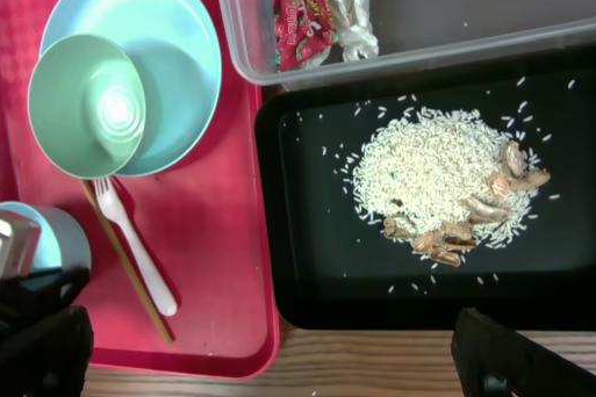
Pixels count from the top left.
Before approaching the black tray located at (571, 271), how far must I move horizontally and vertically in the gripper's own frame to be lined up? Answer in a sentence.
Aligning the claw with the black tray located at (571, 271) in the gripper's own frame takes 22.2cm right and 10.1cm down.
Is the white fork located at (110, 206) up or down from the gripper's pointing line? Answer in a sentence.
For pointing at the white fork located at (110, 206), the required vertical shift in the gripper's frame is down.
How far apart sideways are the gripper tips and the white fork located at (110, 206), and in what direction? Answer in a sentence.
With respect to the gripper tips, the lateral displacement of the white fork located at (110, 206) is 15.7cm left.
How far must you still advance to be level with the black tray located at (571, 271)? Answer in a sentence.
The fingertips would come level with the black tray located at (571, 271) after a forward move of 15.7cm.
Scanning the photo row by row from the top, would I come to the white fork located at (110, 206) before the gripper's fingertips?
Yes.
